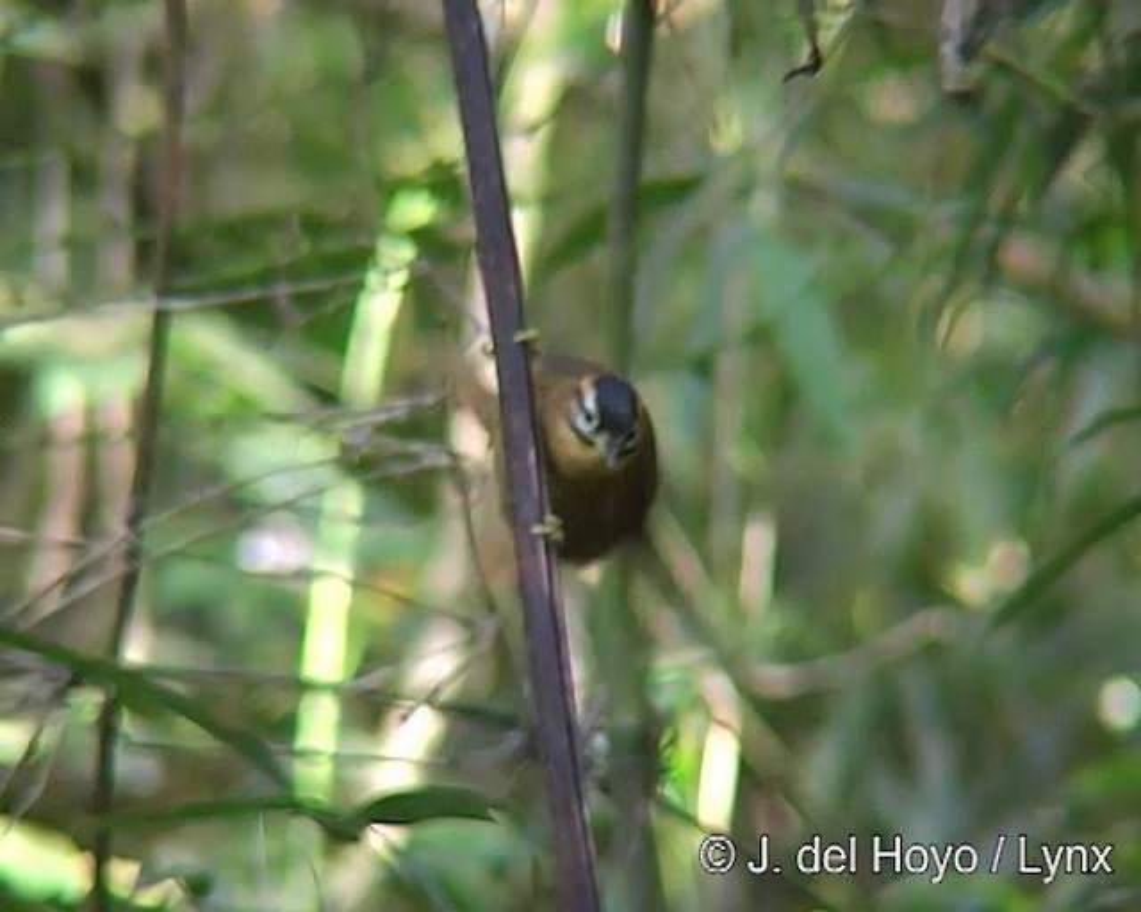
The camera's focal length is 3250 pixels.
Question: Let me check the distance from the bird located at [587, 455] to the spot at [526, 430]. Answer in m. Reply in plain English.
Answer: distance from the bird located at [587, 455] to the spot at [526, 430] is roughly 0.35 meters

Question: Given the spot at [79, 353] and the bird located at [587, 455], return the one closer to the camera. Reply in plain English.
Answer: Of the spot at [79, 353] and the bird located at [587, 455], nearest the camera position is the bird located at [587, 455].

Question: Tell me if the spot at [1115, 45] is nearer to the camera than 0.5 meters.
Answer: no

Question: If you stretched a string from the spot at [312, 732] straight to the spot at [79, 353], how long would it be in m? Reply in plain English.
Answer: Measured point to point, the spot at [312, 732] and the spot at [79, 353] are 0.28 meters apart.

Question: How far off is the spot at [526, 430] from whoever took this picture in m? Reply in plain English.
Answer: The spot at [526, 430] sits 0.93 meters from the camera.

Question: Report the depth value at the spot at [312, 732]. Answer in m. Reply in plain English.
Answer: The depth of the spot at [312, 732] is 1.43 meters.

